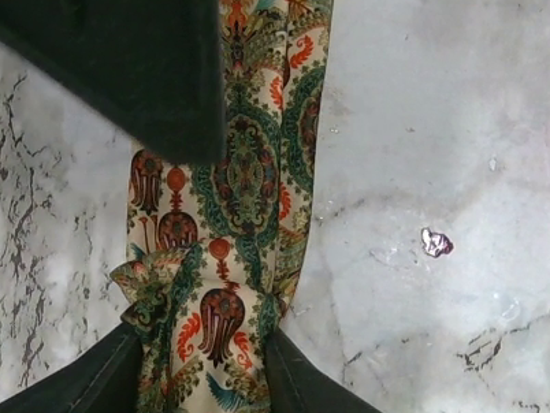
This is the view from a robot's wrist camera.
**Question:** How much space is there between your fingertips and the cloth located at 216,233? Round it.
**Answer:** 3 centimetres.

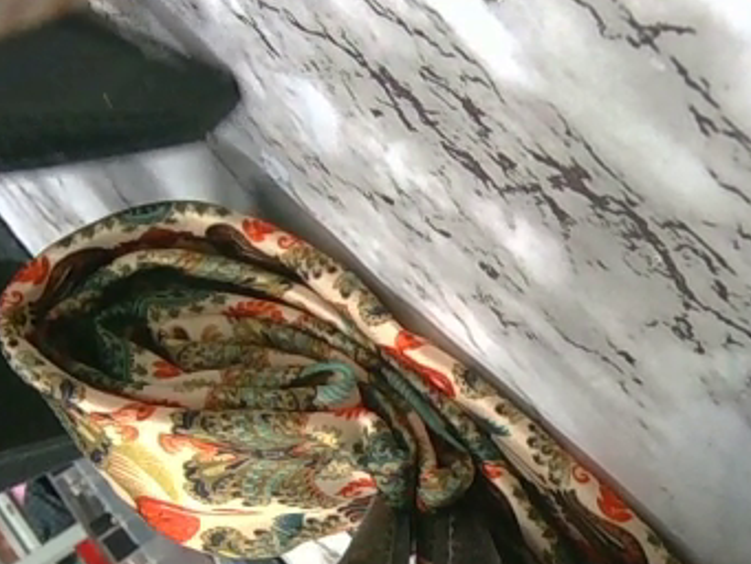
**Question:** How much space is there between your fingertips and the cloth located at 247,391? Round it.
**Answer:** 4 centimetres.

